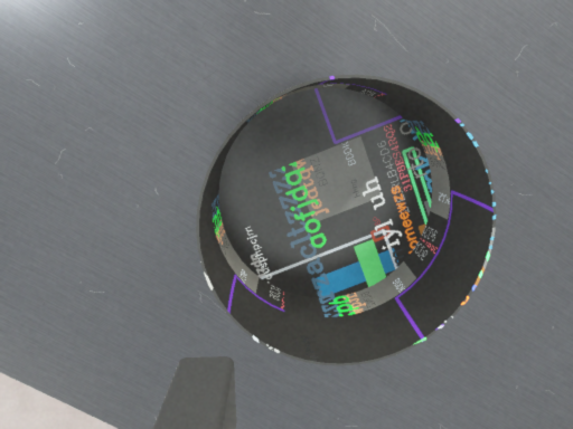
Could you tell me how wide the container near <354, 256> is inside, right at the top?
approx. 137 millimeters
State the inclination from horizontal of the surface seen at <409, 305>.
approx. 87 degrees
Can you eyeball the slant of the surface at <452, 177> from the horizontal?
approx. 86 degrees
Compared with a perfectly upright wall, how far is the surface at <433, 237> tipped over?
approx. 5 degrees
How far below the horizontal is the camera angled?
approx. 75 degrees
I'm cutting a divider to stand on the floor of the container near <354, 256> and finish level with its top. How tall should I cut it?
approx. 72 millimeters
